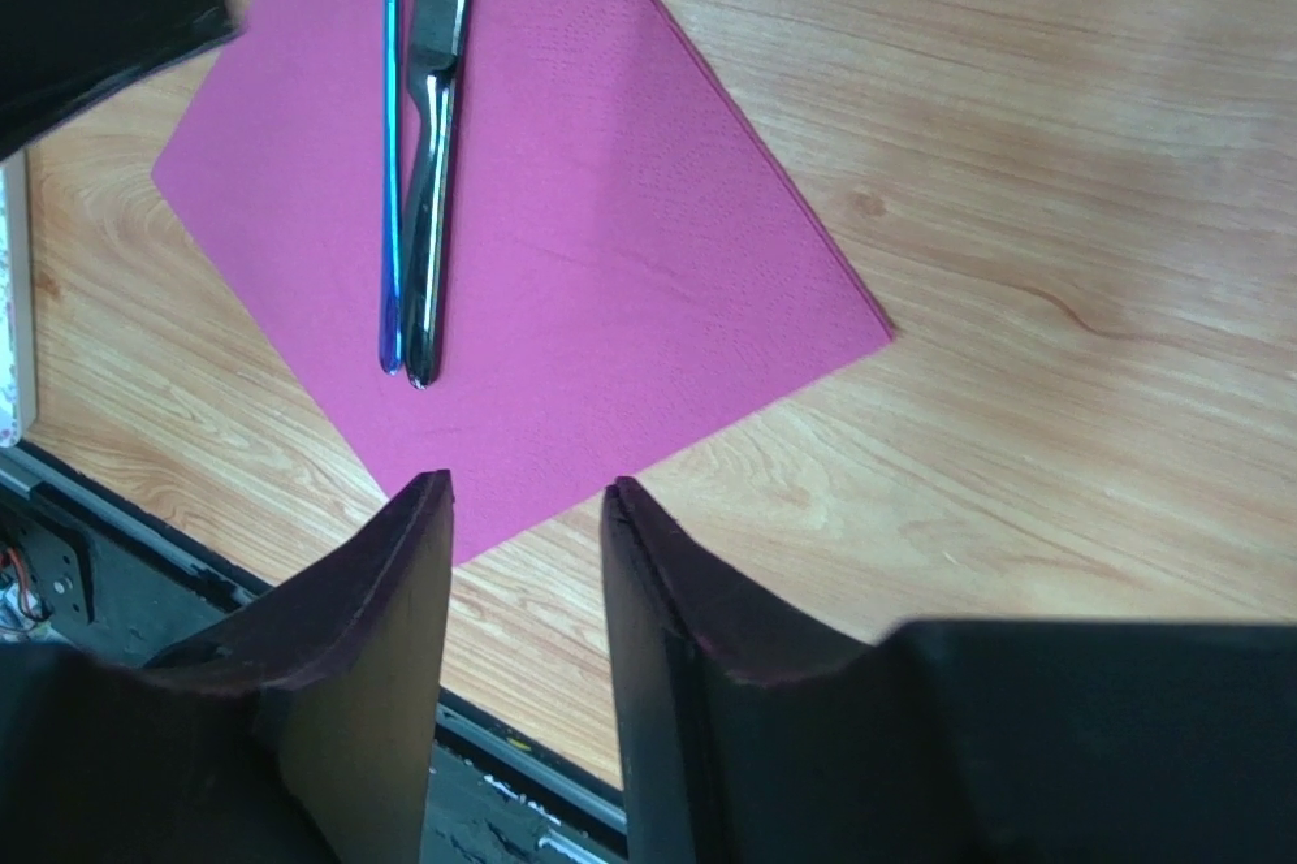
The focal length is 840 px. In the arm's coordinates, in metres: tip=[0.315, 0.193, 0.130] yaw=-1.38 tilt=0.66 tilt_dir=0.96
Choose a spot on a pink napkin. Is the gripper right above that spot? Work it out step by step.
Pink napkin: at (660, 302)
Where the gripper would land: (714, 305)
Offset right in the image ≈ -0.017 m
Offset up in the image ≈ -0.002 m
Image right, in the arm's axes = (cos(yaw), sin(yaw)) = (cos(-1.38), sin(-1.38)) = (0.190, -0.982)
Image up, in the arm's axes = (-sin(yaw), cos(yaw)) = (0.982, 0.190)
Move = offset right × image right + offset up × image up = -0.017 × (0.190, -0.982) + (-0.002) × (0.982, 0.190) = (-0.005, 0.016) m
Goal = tip + move = (0.315, 0.193) + (-0.005, 0.016) = (0.310, 0.209) m
Length of the move = √((-0.005)² + 0.016²) = 0.017 m
Lined up (within 0.02 m)? 0.017 < 0.02, so yes
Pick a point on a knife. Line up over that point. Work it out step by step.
Knife: at (428, 178)
Where the gripper would land: (714, 305)
Offset right in the image ≈ -0.094 m
Offset up in the image ≈ 0.029 m
Image right, in the arm's axes = (cos(yaw), sin(yaw)) = (cos(-1.38), sin(-1.38)) = (0.190, -0.982)
Image up, in the arm's axes = (-sin(yaw), cos(yaw)) = (0.982, 0.190)
Move = offset right × image right + offset up × image up = -0.094 × (0.190, -0.982) + 0.029 × (0.982, 0.190) = (0.011, 0.098) m
Goal = tip + move = (0.315, 0.193) + (0.011, 0.098) = (0.326, 0.291) m
Length of the move = √(0.011² + 0.098²) = 0.099 m
Lined up already (within 0.02 m)? 0.099 ≥ 0.02, so no
